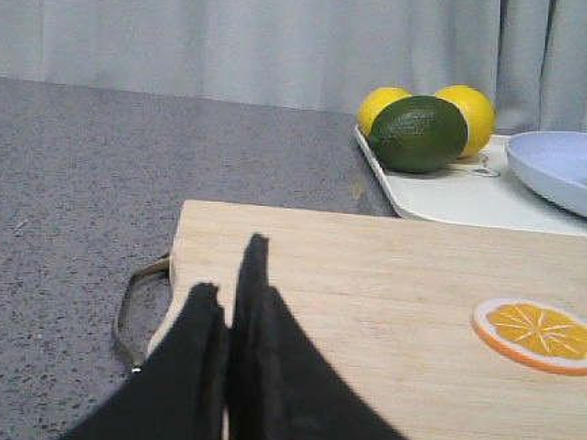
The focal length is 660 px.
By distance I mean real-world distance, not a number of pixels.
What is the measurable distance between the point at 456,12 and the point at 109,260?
54.0 cm

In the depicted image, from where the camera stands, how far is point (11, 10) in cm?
70.0

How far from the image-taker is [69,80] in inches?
29.12

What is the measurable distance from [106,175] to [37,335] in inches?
8.58

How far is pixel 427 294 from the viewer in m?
0.339

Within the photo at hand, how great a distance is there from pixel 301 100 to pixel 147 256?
0.451 meters

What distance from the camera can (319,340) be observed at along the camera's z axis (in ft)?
0.938

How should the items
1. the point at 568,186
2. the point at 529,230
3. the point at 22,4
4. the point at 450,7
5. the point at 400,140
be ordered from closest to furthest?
the point at 529,230
the point at 568,186
the point at 400,140
the point at 22,4
the point at 450,7

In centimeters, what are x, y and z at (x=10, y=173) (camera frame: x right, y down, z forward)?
(-20.3, -3.3, 46.3)

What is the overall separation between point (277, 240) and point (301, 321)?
85 millimetres

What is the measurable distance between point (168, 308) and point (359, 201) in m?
0.221

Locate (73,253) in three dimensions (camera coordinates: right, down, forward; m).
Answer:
(-0.121, 0.019, 0.361)

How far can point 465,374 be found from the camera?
10.99 inches

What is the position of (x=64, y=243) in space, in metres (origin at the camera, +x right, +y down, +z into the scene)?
(-0.130, 0.013, 0.372)

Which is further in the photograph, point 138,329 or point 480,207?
point 480,207

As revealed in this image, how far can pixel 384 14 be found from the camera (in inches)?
29.28

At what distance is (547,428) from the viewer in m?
0.254

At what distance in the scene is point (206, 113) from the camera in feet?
2.320

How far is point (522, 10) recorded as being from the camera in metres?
0.744

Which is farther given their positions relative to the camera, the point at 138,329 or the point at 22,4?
the point at 22,4

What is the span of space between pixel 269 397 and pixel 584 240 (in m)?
0.400

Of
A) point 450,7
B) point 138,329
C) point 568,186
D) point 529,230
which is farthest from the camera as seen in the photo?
point 450,7

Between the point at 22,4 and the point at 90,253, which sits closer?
the point at 90,253
